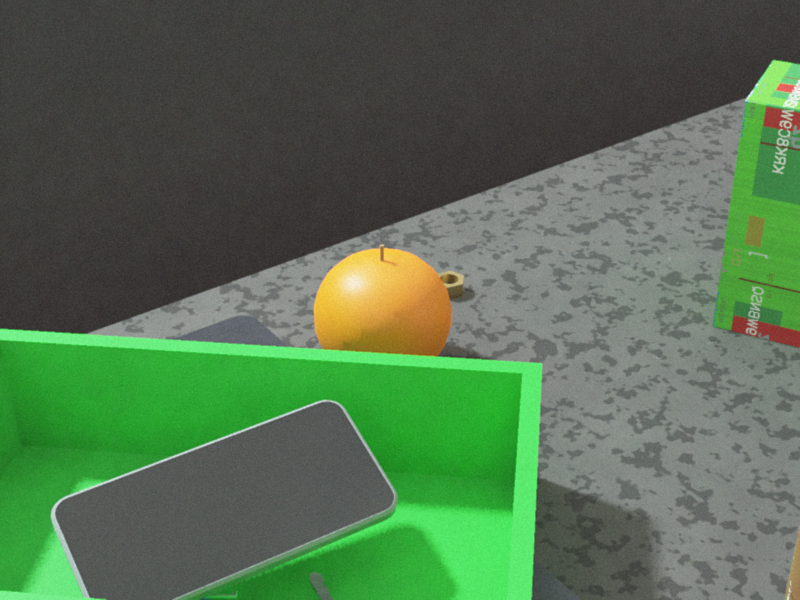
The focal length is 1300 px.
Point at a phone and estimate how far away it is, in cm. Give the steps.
Location: (225, 509)
Endpoints: (71, 570), (373, 457)
Size in pixels = √((373 − 71)² + (570 − 457)²) = 322 px
Actual size ≈ 15.3 cm
Depth = focal length × actual size ÷ size in pixels = 1300 × 15.3 ÷ 322 = 61.8 cm
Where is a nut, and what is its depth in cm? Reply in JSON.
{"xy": [453, 283], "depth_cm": 88.3}
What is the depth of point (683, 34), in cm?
149.2
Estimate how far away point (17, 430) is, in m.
0.729
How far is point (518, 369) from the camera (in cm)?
67.1
